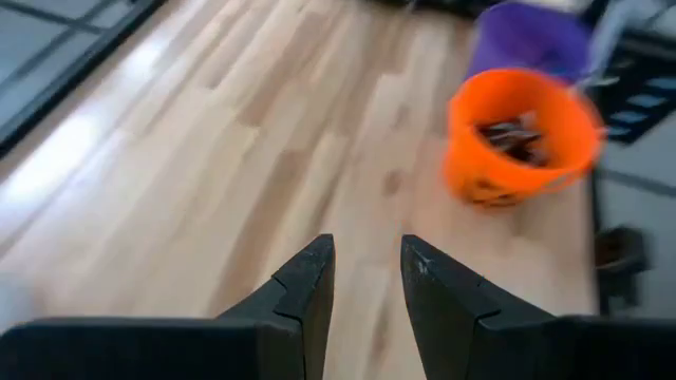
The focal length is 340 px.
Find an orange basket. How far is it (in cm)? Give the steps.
Pixel: (493, 181)
Edges: (450, 137), (602, 137)
Apparent span = 602 - 450 = 152 px
Real span ≈ 15.6 cm
Depth = focal length * real span / apparent span = 340 * 15.6 / 152 = 34.9 cm
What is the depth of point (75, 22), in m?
1.880
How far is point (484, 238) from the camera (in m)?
0.420
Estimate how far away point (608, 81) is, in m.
0.648
